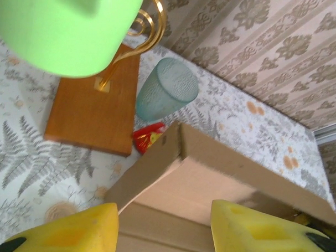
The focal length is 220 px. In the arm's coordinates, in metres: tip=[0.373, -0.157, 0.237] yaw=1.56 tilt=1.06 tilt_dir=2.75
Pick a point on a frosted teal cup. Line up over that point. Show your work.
Frosted teal cup: at (164, 89)
Spot straight below the gripper: (64, 234)
Error right in the picture ≈ 0.075 m
Error up in the picture ≈ 0.177 m
Picture right, in the arm's axes = (cos(yaw), sin(yaw)) = (cos(1.56), sin(1.56)) = (0.011, 1.000)
Picture up, in the arm's axes = (-sin(yaw), cos(yaw)) = (-1.000, 0.011)
Move = error right × picture right + error up × picture up = 0.075 × (0.011, 1.000) + 0.177 × (-1.000, 0.011) = (-0.176, 0.077) m
Goal = tip + move = (0.373, -0.157) + (-0.176, 0.077) = (0.197, -0.080) m
Distance to move = √((-0.176)² + 0.077²) = 0.192 m
Lined up before the move (within 0.02 m)? 0.192 ≥ 0.02, so no
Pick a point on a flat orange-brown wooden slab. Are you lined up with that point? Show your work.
Flat orange-brown wooden slab: at (93, 111)
Spot straight below the gripper: (64, 234)
Error right in the picture ≈ 0.005 m
Error up in the picture ≈ 0.164 m
Picture right, in the arm's axes = (cos(yaw), sin(yaw)) = (cos(1.56), sin(1.56)) = (0.011, 1.000)
Picture up, in the arm's axes = (-sin(yaw), cos(yaw)) = (-1.000, 0.011)
Move = error right × picture right + error up × picture up = 0.005 × (0.011, 1.000) + 0.164 × (-1.000, 0.011) = (-0.164, 0.007) m
Goal = tip + move = (0.373, -0.157) + (-0.164, 0.007) = (0.209, -0.150) m
Distance to move = √((-0.164)² + 0.007²) = 0.164 m
Lined up (within 0.02 m)? 0.164 ≥ 0.02, so no
